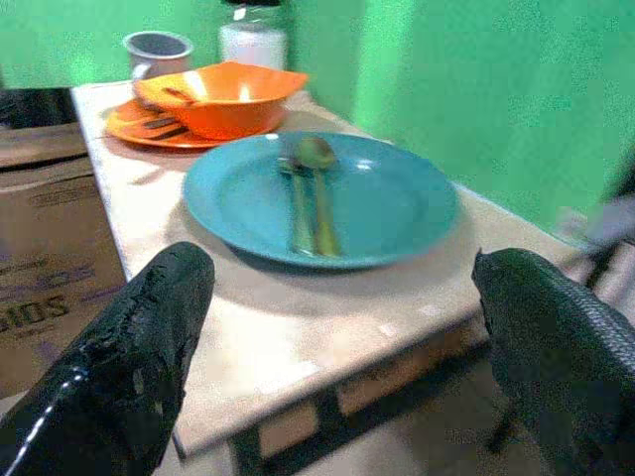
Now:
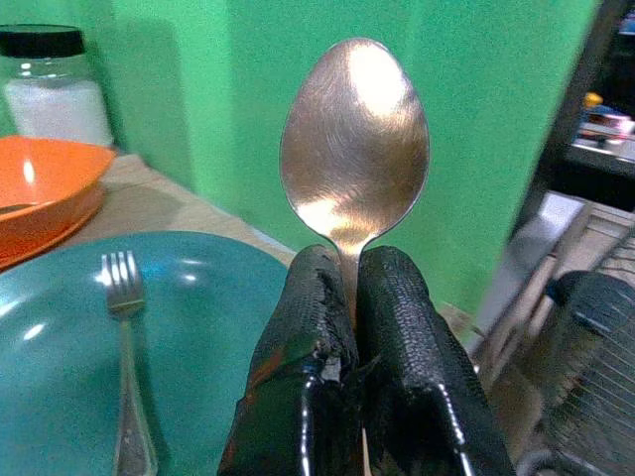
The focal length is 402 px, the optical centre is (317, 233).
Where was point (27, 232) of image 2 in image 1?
[246, 121]
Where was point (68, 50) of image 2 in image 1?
[271, 1]
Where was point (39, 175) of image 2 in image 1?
[244, 91]
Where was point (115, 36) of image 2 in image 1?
out of view
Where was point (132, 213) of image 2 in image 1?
[304, 129]
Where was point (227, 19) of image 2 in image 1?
out of view
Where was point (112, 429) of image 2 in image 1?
[309, 234]
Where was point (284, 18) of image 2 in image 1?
out of view
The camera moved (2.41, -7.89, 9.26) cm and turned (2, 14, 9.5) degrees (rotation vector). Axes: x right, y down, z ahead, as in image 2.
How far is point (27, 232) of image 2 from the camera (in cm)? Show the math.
Same point in image 1: (246, 121)
Lens distortion: small
Without the rotation = (246, 121) rotated by (-2, -14, -9.5) degrees = (121, 150)
Disparity in x = 121 - 27 = 94 px
Pixels from centre = 121 - 317 = -196 px
Depth = (focal length × move right - pixels from centre × move ahead) / disparity = (402 × 2.41 - (-196) × 9.26) / 94 = (968.82 - (-1814.96)) / 94 = 2783.78 / 94 = 29.6 cm
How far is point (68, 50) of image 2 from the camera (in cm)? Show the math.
Same point in image 1: (271, 1)
Lens distortion: small
Without the rotation = (271, 1) rotated by (-2, -14, -9.5) degrees = (129, 23)
Disparity in x = 129 - 68 = 61 px
Pixels from centre = 129 - 317 = -188 px
Depth = (focal length × move right - pixels from centre × move ahead) / disparity = (402 × 2.41 - (-188) × 9.26) / 61 = (968.82 - (-1740.88)) / 61 = 2709.7 / 61 = 44.4 cm
